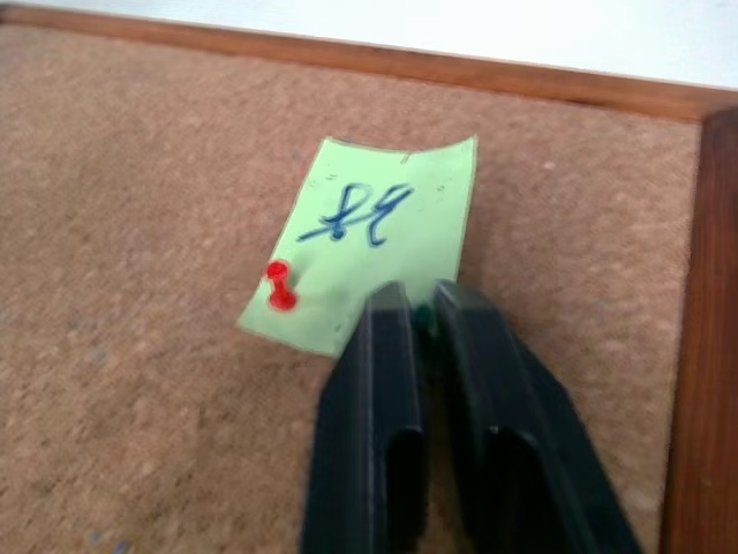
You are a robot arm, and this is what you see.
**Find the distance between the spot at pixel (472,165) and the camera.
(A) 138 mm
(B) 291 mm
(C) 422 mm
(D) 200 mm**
(A)

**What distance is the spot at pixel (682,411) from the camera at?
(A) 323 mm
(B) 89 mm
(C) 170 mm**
(B)

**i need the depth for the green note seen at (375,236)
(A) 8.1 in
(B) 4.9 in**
(B)

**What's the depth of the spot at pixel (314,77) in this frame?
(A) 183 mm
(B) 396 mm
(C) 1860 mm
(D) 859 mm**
(A)

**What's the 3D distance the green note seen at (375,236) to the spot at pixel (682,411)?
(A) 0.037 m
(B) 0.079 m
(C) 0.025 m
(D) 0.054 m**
(B)

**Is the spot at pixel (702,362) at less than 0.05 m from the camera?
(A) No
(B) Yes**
(A)

